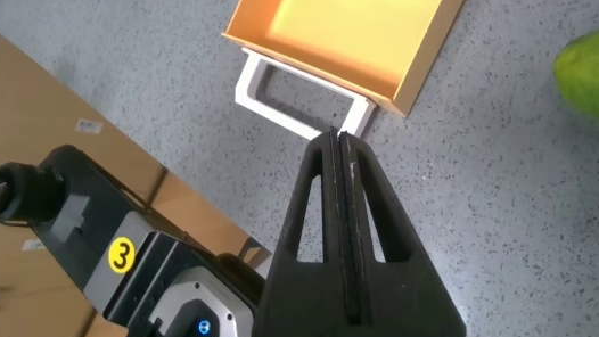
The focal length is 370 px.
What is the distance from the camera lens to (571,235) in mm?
277

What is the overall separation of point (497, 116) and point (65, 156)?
616mm

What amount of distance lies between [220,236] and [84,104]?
0.62 metres

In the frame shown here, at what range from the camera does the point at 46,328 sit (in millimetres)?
1463

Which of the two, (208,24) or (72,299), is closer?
(208,24)

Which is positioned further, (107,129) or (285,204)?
(107,129)

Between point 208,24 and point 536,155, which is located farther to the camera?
point 208,24

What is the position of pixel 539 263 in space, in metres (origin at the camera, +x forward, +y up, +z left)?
(0.284, -0.074, -0.188)

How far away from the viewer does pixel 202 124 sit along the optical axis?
457 millimetres

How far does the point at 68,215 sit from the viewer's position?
571 mm

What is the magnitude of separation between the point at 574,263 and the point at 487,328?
8.3cm

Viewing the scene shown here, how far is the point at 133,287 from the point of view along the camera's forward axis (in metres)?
0.51

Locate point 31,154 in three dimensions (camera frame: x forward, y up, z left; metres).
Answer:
(1.083, 0.042, 0.779)

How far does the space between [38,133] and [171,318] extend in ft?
2.90

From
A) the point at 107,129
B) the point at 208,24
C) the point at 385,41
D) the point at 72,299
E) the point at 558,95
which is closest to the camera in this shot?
the point at 558,95

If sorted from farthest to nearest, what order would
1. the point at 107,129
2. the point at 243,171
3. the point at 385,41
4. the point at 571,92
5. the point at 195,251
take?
the point at 107,129
the point at 195,251
the point at 243,171
the point at 385,41
the point at 571,92

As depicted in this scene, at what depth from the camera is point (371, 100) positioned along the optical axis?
33.4 centimetres

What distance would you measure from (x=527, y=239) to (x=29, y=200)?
2.047 feet

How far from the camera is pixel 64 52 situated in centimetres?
61.1

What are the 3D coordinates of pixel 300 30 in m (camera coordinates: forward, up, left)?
(0.409, 0.154, -0.001)

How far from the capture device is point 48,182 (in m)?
0.56

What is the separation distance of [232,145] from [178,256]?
0.612 ft

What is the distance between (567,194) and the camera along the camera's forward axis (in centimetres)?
28.0
